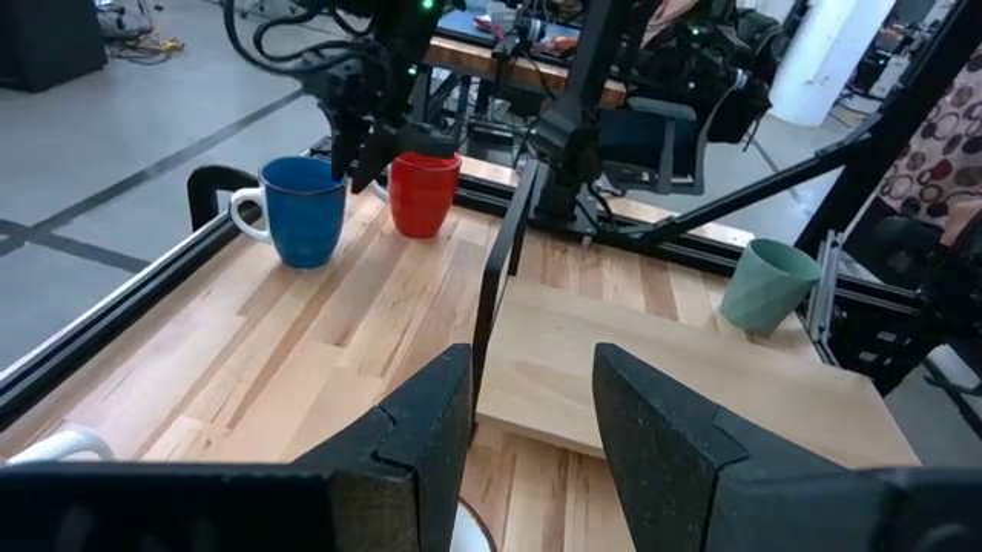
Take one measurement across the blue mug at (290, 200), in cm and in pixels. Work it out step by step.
True span ≈ 10.0 cm
Edge pixels: (259, 177), (339, 237)
Span in the image = sqrt((339 - 259)^2 + (237 - 177)^2) = 100 px
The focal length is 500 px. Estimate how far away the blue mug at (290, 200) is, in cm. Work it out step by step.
Distance = focal length * true span / span in the image = 500 * 10.0 / 100 = 50.0 cm
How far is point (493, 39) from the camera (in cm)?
175.3
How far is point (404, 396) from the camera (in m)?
0.08
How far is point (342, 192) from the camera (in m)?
0.52
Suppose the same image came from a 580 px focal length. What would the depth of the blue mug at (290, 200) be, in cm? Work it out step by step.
Distance = focal length * true span / span in the image = 580 * 10.0 / 100 = 58.0 cm
